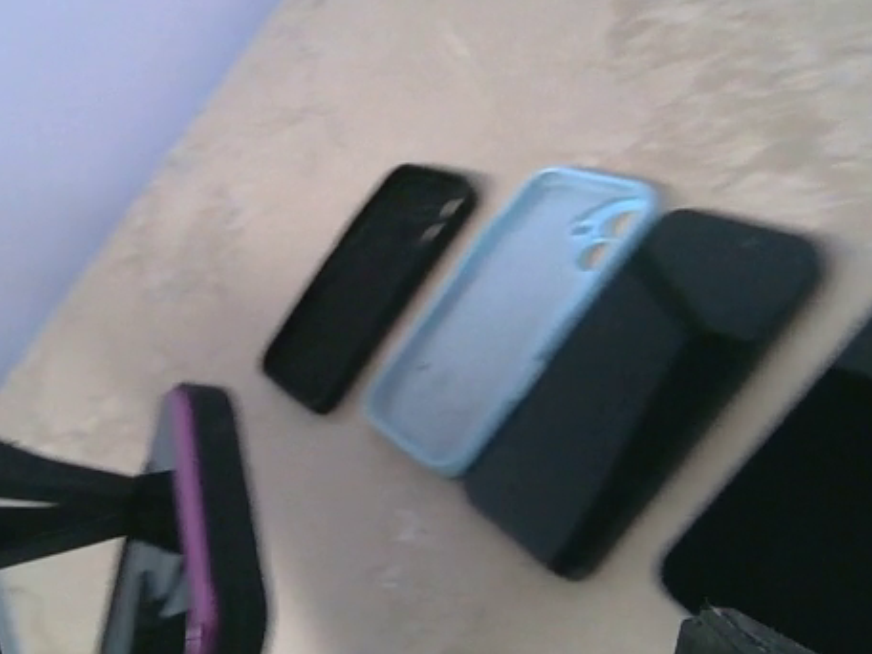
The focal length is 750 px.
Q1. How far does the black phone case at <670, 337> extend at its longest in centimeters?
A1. Somewhere around 14.5 cm.

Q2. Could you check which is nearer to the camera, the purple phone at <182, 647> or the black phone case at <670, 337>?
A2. The purple phone is closer to the camera.

